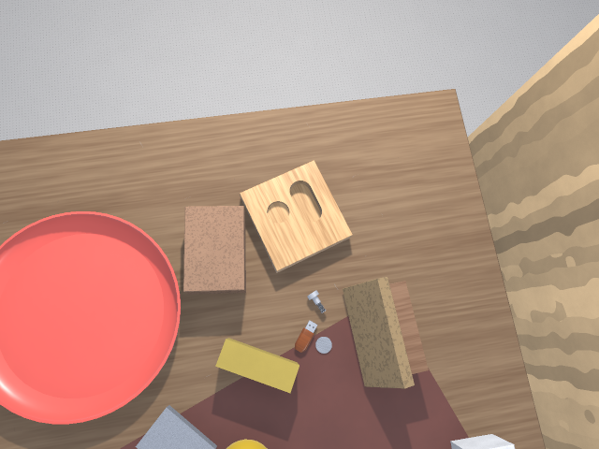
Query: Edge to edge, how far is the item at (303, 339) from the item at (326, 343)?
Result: around 7 millimetres
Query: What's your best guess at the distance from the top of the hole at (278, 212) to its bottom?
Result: around 7 millimetres
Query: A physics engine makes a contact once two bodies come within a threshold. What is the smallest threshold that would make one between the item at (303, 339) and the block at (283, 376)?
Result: around 13 millimetres
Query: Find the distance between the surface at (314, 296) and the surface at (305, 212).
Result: around 113 millimetres
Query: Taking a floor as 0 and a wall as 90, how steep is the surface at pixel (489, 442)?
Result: around 90°
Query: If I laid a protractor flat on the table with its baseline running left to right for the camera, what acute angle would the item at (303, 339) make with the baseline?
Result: around 61°
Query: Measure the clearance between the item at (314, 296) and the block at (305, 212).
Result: around 43 millimetres
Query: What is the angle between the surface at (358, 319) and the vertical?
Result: around 24°
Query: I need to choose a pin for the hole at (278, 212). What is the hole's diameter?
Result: around 30 millimetres
